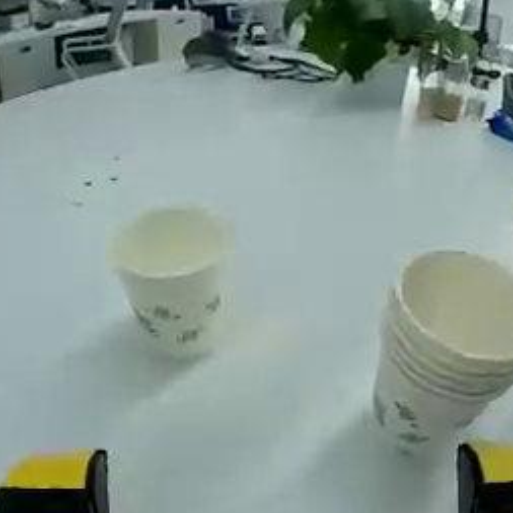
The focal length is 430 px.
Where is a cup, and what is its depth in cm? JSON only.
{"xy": [167, 258], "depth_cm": 24.8}
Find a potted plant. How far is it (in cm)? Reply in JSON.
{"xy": [378, 25], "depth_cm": 67.6}
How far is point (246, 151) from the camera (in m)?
0.569
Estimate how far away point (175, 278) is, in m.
0.228
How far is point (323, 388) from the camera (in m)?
0.270
